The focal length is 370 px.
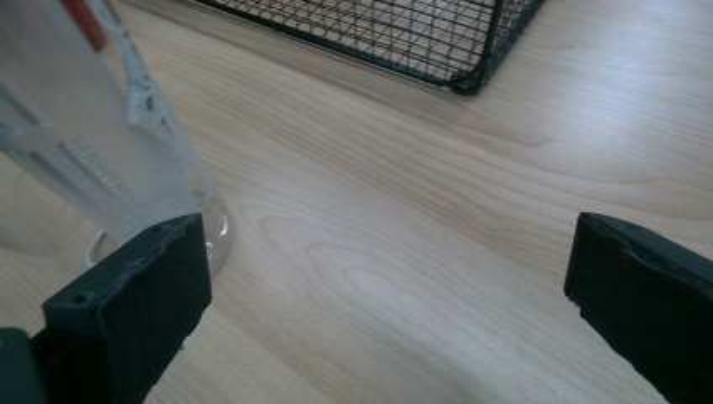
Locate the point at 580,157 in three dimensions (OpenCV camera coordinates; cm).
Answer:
(12.2, -2.4, 19.6)

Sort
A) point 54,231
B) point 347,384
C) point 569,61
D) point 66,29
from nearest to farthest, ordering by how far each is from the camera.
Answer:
point 66,29, point 347,384, point 54,231, point 569,61

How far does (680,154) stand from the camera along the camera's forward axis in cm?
19.4

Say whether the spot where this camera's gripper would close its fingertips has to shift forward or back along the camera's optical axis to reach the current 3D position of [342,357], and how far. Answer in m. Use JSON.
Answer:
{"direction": "forward", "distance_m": 0.033}

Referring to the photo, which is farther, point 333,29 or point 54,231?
point 333,29

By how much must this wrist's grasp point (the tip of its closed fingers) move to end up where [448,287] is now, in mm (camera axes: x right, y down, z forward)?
(31, 31, 47)

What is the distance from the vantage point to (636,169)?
190mm

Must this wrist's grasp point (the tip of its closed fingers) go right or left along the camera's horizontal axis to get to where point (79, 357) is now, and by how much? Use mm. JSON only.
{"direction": "left", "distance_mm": 51}

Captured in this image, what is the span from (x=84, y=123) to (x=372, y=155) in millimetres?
136

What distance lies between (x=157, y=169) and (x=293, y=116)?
117 mm

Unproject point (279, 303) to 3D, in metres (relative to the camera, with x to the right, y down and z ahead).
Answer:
(-0.033, 0.045, 0.160)

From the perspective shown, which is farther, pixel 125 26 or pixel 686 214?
pixel 125 26

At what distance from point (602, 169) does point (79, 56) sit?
0.224 meters

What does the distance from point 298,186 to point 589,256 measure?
0.145m

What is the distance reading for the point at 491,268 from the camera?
0.535 feet

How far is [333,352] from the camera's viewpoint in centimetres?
14.7

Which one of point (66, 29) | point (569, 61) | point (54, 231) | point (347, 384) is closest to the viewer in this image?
point (66, 29)

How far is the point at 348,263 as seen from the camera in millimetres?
169

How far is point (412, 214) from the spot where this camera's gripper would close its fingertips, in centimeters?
7.2

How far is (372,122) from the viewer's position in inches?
8.72

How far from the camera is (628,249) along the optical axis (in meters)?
0.070

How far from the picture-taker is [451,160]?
0.200 metres

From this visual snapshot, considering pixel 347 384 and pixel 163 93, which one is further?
pixel 163 93

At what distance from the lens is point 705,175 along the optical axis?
18.5 centimetres

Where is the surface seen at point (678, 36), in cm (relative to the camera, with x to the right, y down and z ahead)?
(22.4, -11.5, 25.2)

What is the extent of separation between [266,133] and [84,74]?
0.128 metres
